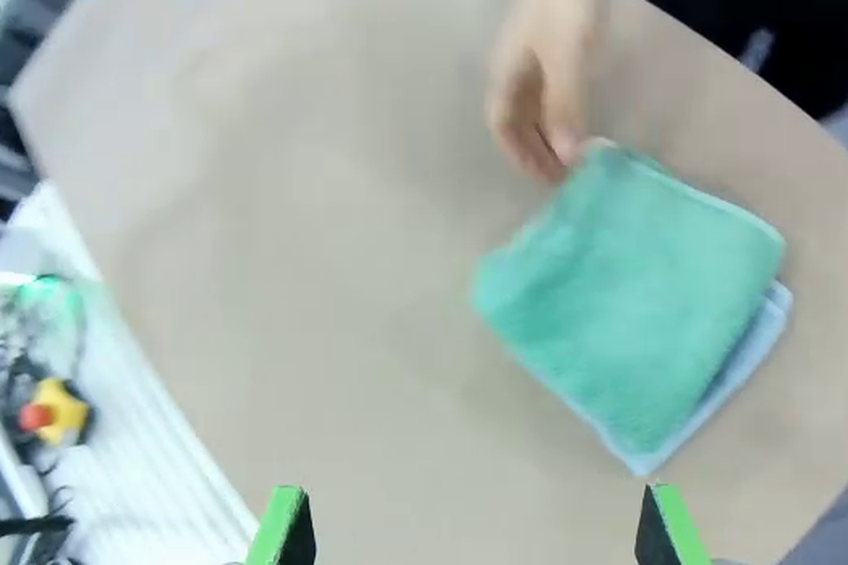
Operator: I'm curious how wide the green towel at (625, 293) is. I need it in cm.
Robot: I'd say 16.1 centimeters.
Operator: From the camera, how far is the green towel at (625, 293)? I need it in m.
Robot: Around 0.395 meters.
